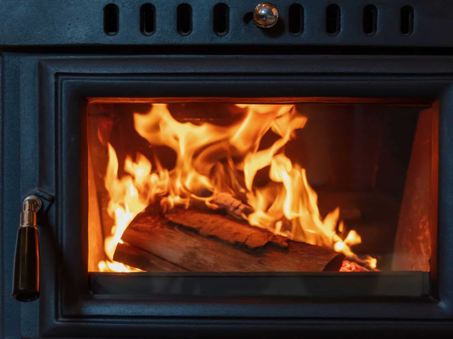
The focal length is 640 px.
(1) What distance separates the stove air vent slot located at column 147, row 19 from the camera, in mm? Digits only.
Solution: 766
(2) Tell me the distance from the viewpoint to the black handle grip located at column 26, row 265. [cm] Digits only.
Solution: 71
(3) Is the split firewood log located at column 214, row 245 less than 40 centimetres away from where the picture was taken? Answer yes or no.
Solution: no
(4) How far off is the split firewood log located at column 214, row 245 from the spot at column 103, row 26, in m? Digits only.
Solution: 0.30
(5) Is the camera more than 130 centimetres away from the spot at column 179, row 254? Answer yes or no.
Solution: no
